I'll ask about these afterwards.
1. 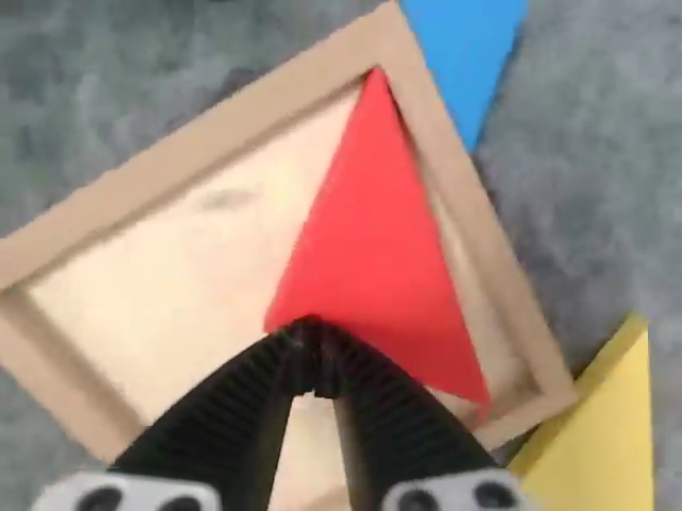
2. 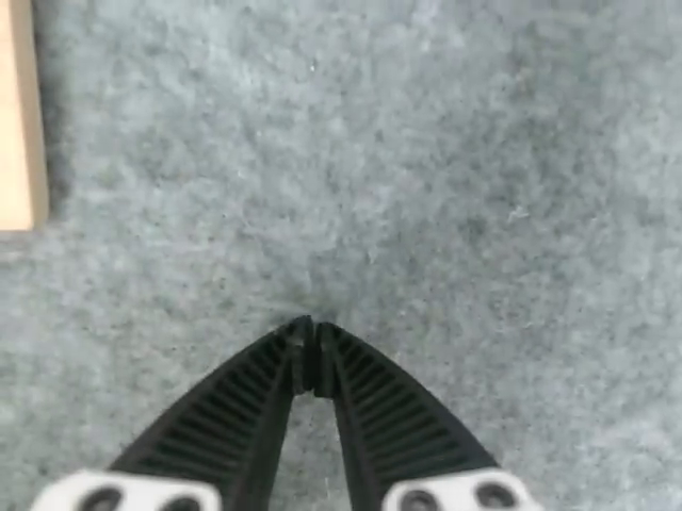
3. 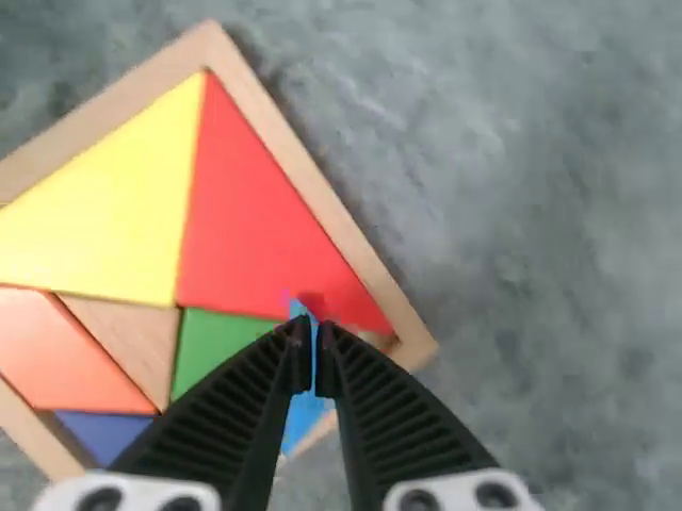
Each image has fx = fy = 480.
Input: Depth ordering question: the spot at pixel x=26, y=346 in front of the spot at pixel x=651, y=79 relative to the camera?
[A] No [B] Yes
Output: [B]
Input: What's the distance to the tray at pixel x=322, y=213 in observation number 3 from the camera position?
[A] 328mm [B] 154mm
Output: [B]
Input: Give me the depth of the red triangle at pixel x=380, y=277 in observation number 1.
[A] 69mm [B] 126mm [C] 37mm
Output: [B]
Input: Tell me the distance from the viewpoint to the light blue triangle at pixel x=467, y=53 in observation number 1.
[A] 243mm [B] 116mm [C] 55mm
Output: [B]
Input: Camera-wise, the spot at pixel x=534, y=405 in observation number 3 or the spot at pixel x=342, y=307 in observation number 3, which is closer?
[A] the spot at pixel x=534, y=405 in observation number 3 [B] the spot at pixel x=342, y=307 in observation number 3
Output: [B]
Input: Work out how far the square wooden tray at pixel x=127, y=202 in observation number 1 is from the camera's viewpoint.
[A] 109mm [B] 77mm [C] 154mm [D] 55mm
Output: [A]
